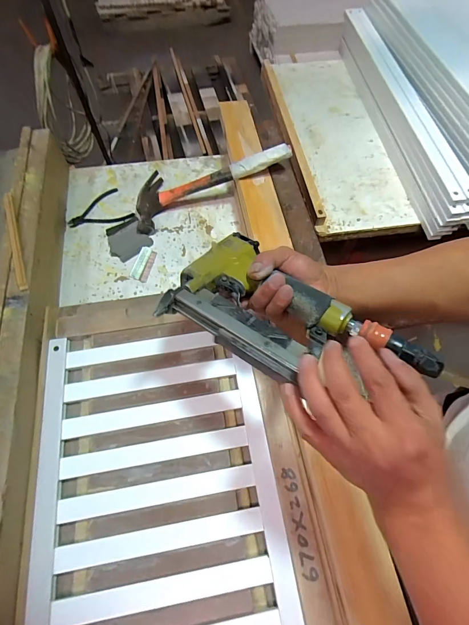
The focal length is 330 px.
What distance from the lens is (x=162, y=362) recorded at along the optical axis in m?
0.459

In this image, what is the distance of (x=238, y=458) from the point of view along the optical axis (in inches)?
16.03

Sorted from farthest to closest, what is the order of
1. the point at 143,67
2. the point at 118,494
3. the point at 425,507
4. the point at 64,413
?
1. the point at 143,67
2. the point at 64,413
3. the point at 118,494
4. the point at 425,507

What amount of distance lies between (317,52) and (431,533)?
7.122 feet

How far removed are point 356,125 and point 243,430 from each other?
2.401 ft

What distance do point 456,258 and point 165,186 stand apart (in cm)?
51.7

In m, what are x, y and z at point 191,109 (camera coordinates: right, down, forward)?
(-0.234, -1.107, 1.791)

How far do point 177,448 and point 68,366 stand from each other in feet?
0.626

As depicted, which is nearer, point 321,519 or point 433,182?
point 321,519

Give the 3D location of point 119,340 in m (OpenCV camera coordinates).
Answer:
(-0.165, 0.040, 0.472)

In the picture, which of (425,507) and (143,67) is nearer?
(425,507)

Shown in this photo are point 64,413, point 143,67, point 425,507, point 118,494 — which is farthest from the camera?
point 143,67

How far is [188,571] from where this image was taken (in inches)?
13.99

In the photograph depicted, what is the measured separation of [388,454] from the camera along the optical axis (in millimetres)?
213

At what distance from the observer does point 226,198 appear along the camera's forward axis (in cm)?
64.2

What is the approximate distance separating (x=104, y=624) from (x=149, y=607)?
0.046 meters

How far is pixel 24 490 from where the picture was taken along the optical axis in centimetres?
36.0

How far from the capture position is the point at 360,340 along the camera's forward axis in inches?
9.99

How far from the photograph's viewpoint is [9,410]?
37.7cm

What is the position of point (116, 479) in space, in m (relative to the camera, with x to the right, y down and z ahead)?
(-0.142, 0.200, 0.394)

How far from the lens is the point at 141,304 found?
1.673 feet

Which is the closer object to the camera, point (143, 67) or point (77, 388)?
point (77, 388)

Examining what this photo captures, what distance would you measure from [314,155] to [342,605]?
74.1 centimetres
